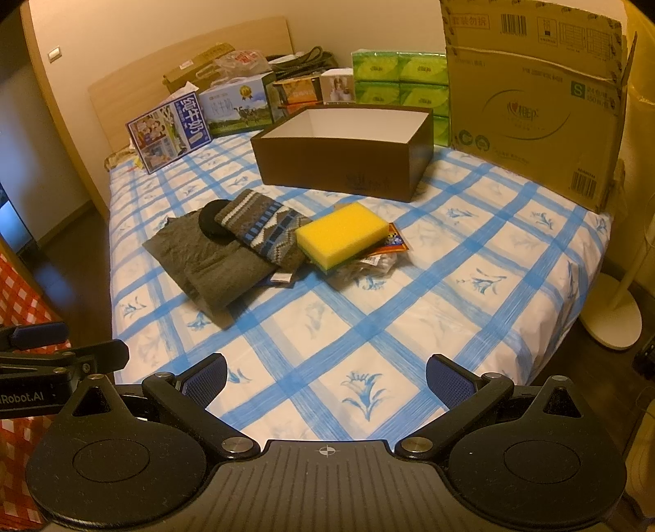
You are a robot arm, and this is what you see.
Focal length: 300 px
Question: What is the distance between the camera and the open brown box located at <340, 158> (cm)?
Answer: 53.2 cm

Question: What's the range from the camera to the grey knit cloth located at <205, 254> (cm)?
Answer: 42.2 cm

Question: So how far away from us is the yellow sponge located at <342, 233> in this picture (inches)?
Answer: 15.8 in

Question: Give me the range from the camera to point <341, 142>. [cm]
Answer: 50.5 cm

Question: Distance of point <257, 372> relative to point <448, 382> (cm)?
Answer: 28.2 cm

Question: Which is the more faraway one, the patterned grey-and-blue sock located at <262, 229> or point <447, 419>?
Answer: The patterned grey-and-blue sock located at <262, 229>

